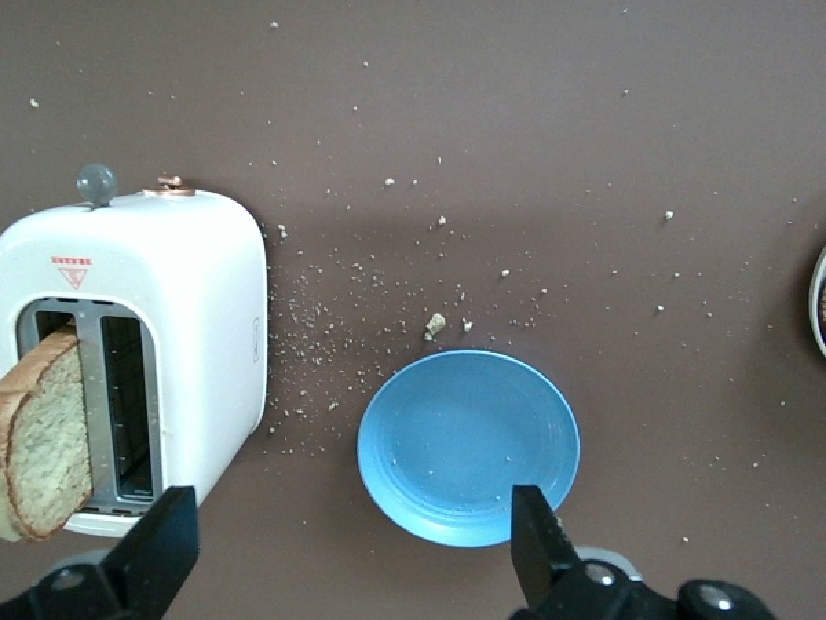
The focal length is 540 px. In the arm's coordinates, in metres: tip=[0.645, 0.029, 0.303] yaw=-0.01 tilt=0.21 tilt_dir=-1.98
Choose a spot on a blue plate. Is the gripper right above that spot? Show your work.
Blue plate: at (466, 426)
Going straight down, the gripper lands at: (406, 267)
Gap right in the picture ≈ 0.053 m
Gap up in the picture ≈ -0.149 m
Picture right, in the arm's axes = (cos(yaw), sin(yaw)) = (cos(-0.01), sin(-0.01)) = (1.000, -0.010)
Picture up, in the arm's axes = (-sin(yaw), cos(yaw)) = (0.010, 1.000)
Move = gap right · picture right + gap up · picture up = 0.053 · (1.000, -0.010) + (-0.149) · (0.010, 1.000) = (0.052, -0.150) m
Goal = tip + move = (0.645, 0.029) + (0.052, -0.150) = (0.697, -0.121) m
Distance to move = √(0.052² + (-0.150)²) = 0.159 m
Lined up (within 0.02 m)? 0.159 ≥ 0.02, so no
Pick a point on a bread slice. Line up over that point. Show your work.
Bread slice: at (29, 440)
Going straight down, the gripper lands at: (406, 267)
Gap right in the picture ≈ -0.195 m
Gap up in the picture ≈ -0.046 m
Picture right, in the arm's axes = (cos(yaw), sin(yaw)) = (cos(-0.01), sin(-0.01)) = (1.000, -0.010)
Picture up, in the arm's axes = (-sin(yaw), cos(yaw)) = (0.010, 1.000)
Move = gap right · picture right + gap up · picture up = -0.195 · (1.000, -0.010) + (-0.046) · (0.010, 1.000) = (-0.195, -0.044) m
Goal = tip + move = (0.645, 0.029) + (-0.195, -0.044) = (0.450, -0.015) m
Distance to move = √((-0.195)² + (-0.044)²) = 0.200 m
Lined up before moving (within 0.02 m)? 0.200 ≥ 0.02, so no
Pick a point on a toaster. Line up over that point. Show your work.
Toaster: at (157, 269)
Going straight down, the gripper lands at: (406, 267)
Gap right in the picture ≈ -0.135 m
Gap up in the picture ≈ 0.037 m
Picture right, in the arm's axes = (cos(yaw), sin(yaw)) = (cos(-0.01), sin(-0.01)) = (1.000, -0.010)
Picture up, in the arm's axes = (-sin(yaw), cos(yaw)) = (0.010, 1.000)
Move = gap right · picture right + gap up · picture up = -0.135 · (1.000, -0.010) + 0.037 · (0.010, 1.000) = (-0.135, 0.038) m
Goal = tip + move = (0.645, 0.029) + (-0.135, 0.038) = (0.510, 0.067) m
Distance to move = √((-0.135)² + 0.038²) = 0.140 m
Lined up before moving (within 0.02 m)? 0.140 ≥ 0.02, so no
